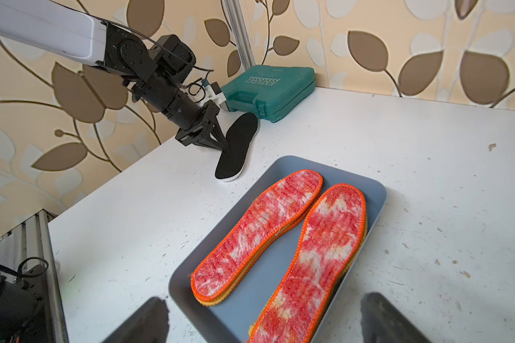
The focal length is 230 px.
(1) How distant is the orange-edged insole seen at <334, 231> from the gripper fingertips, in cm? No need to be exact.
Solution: 22
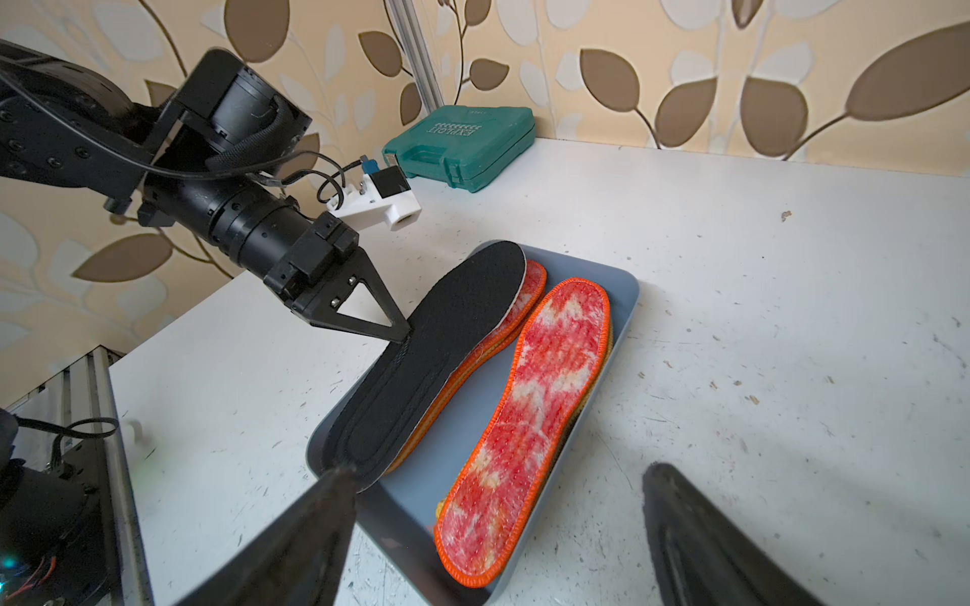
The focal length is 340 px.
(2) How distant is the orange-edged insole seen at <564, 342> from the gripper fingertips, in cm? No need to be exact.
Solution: 21
